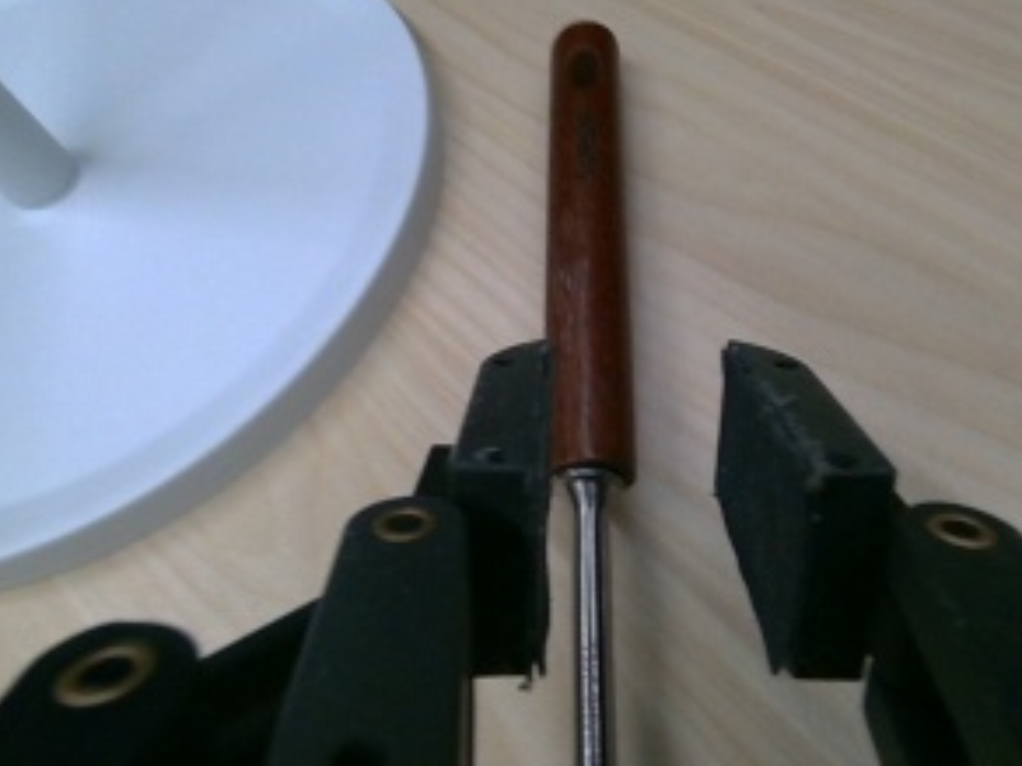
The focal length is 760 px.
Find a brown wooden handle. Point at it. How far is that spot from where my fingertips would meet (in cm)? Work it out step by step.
Where the fingertips would meet: pixel (622, 390), depth ≈ 11.2 cm
Brown wooden handle: pixel (593, 428), depth ≈ 13.2 cm
Forward = object depth - fingertip depth = 13.2 - 11.2 = 2.0 cm
Right of the fingertips ≈ -0.3 cm
Down from the fingertips ≈ 0.8 cm
Straight-line distance = √(forward² + right² + down²) = √(2.0² + (-0.3)² + 0.8²) = 2.2 cm
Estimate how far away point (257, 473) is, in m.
0.16
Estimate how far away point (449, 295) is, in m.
0.18
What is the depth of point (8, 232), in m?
0.20
